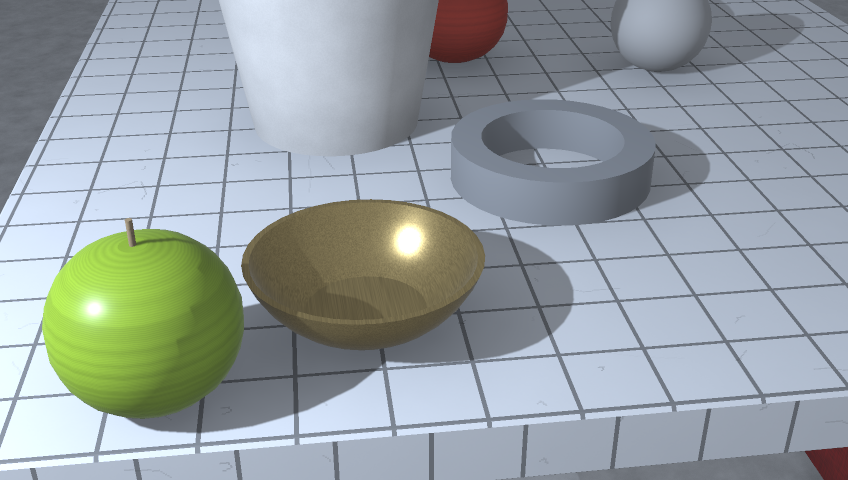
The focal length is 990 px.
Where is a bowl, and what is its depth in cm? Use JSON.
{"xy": [363, 271], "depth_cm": 44.7}
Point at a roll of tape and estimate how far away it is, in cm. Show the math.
Pixel: (552, 187)
Endpoints: (451, 156), (652, 168)
Size in the image = √((652 - 451)² + (168 - 156)²) = 201 px
Actual size ≈ 10.4 cm
Distance from the camera = focal length · actual size / size in the image = 990 · 10.4 / 201 = 51.2 cm
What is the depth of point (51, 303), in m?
0.34
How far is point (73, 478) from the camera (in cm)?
35.2
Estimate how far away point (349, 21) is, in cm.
51.4
